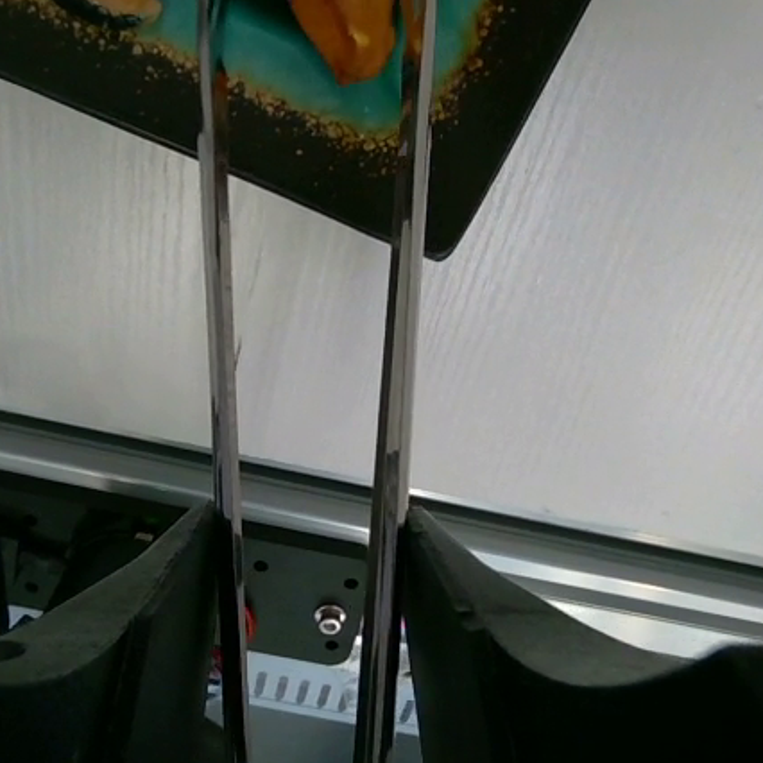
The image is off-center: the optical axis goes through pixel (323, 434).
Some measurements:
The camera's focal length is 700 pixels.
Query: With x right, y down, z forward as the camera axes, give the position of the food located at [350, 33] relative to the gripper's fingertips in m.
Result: (0.009, -0.130, 0.042)
